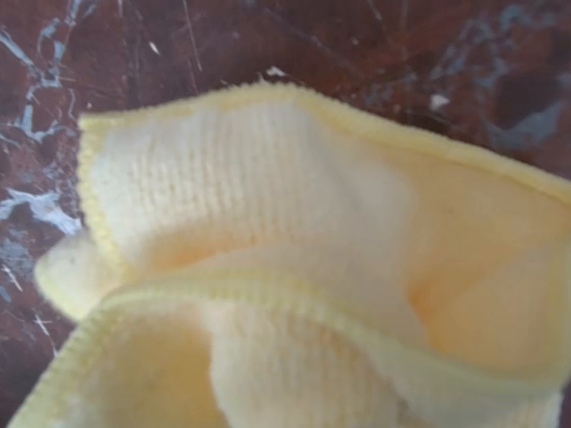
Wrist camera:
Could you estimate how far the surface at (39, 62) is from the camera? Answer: 118mm
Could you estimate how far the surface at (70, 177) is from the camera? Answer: 134mm
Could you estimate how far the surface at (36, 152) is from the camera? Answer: 133mm
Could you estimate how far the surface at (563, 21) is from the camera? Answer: 74mm
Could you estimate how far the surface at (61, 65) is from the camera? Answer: 116mm
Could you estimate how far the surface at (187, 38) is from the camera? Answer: 102mm
